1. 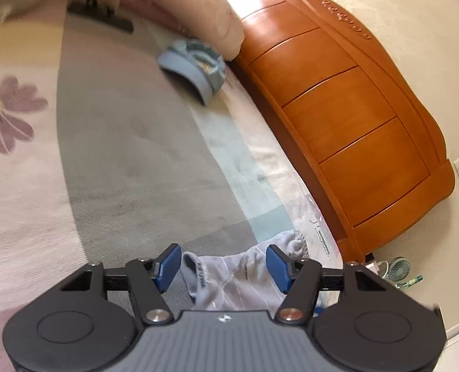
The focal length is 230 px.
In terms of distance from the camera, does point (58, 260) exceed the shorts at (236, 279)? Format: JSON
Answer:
{"result": false}
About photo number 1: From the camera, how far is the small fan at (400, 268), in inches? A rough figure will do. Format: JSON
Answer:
{"result_in": 26}
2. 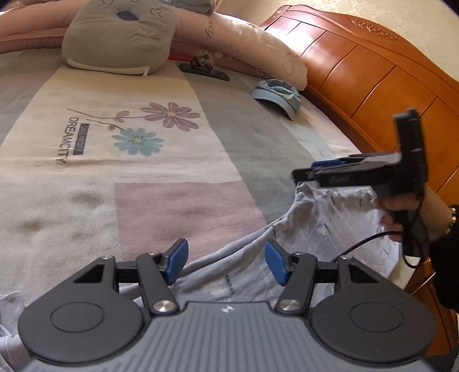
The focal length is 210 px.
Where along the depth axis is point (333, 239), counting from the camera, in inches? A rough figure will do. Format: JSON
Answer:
{"result_in": 11}
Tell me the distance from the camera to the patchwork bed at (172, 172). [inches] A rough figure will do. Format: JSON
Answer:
{"result_in": 10}
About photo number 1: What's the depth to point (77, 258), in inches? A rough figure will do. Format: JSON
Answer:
{"result_in": 5}
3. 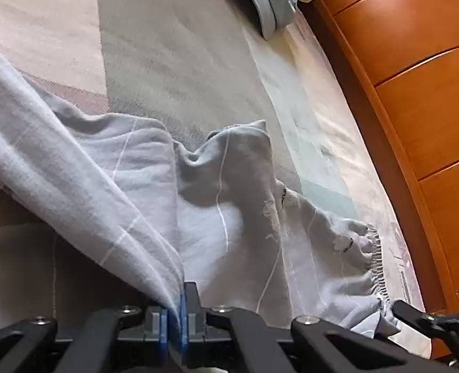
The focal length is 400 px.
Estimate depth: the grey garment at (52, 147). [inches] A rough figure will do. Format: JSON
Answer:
{"result_in": 5}
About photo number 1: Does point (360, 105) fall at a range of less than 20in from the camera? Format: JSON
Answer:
{"result": false}
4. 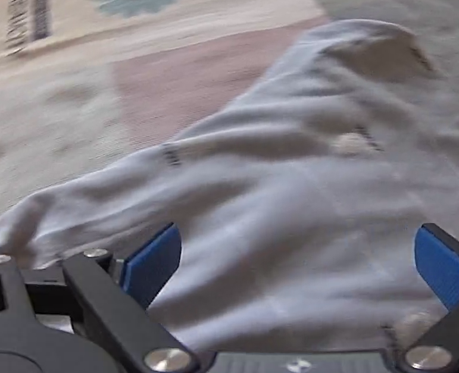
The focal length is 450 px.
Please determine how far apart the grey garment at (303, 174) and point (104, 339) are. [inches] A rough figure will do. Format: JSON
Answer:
{"result_in": 6}
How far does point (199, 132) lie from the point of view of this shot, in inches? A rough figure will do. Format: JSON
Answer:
{"result_in": 10}
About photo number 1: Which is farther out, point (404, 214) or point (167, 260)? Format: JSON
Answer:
{"result": "point (404, 214)"}
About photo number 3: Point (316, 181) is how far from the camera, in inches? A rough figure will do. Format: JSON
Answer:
{"result_in": 18}
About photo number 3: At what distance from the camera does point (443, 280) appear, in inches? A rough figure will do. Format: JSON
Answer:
{"result_in": 28}
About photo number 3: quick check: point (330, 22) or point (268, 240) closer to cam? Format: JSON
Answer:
{"result": "point (268, 240)"}
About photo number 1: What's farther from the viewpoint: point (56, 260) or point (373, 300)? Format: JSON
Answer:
{"result": "point (56, 260)"}
